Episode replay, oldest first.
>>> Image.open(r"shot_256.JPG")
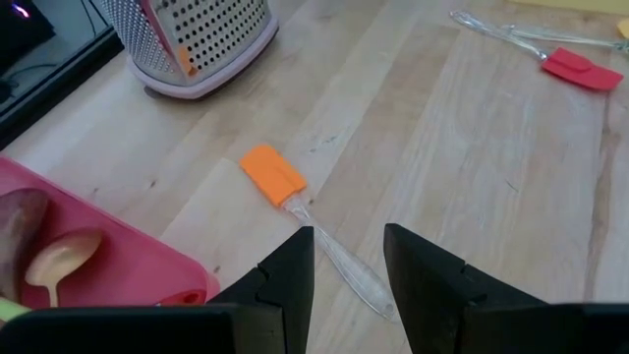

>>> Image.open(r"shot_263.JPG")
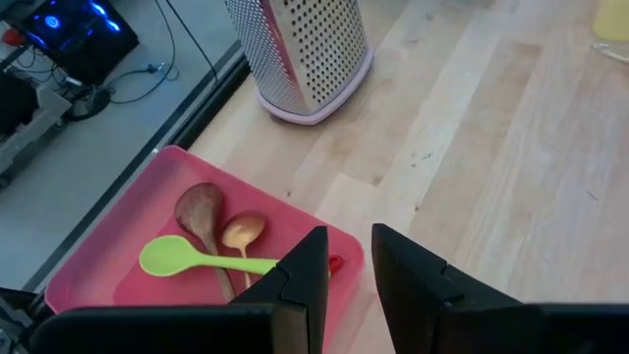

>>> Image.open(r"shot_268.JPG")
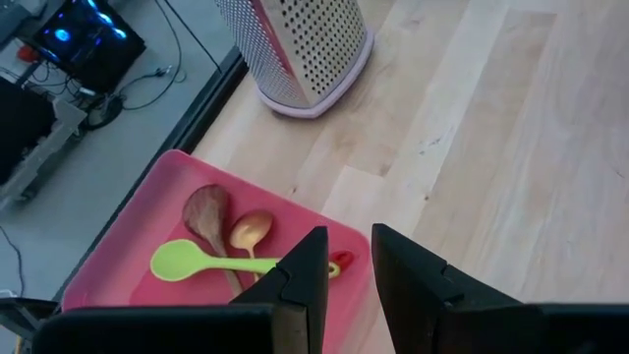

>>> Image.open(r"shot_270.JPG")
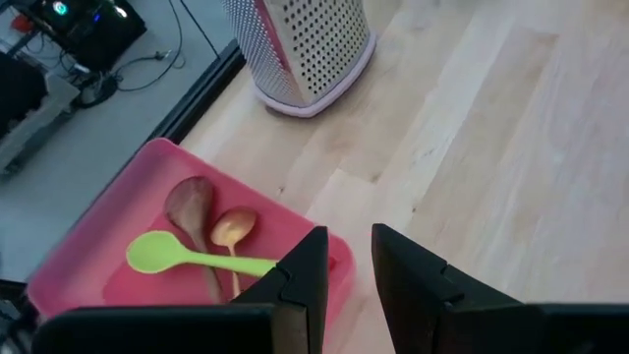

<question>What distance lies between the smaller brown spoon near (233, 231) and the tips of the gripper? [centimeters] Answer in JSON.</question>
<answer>{"answer_cm": 23.7}</answer>
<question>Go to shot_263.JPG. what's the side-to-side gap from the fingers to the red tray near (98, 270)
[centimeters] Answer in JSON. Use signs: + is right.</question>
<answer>{"right_cm": -26.0}</answer>
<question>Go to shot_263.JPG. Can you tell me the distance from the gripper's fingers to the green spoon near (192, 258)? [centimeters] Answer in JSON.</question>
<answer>{"answer_cm": 26.9}</answer>
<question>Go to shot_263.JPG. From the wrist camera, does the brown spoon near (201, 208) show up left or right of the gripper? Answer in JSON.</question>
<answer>{"answer": "left"}</answer>
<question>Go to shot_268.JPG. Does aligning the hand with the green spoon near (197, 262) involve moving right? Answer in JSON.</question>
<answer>{"answer": false}</answer>
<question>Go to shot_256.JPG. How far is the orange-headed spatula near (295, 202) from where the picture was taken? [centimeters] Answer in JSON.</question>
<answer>{"answer_cm": 25.8}</answer>
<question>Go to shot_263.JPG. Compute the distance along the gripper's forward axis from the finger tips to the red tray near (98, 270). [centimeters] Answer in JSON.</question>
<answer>{"answer_cm": 20.5}</answer>
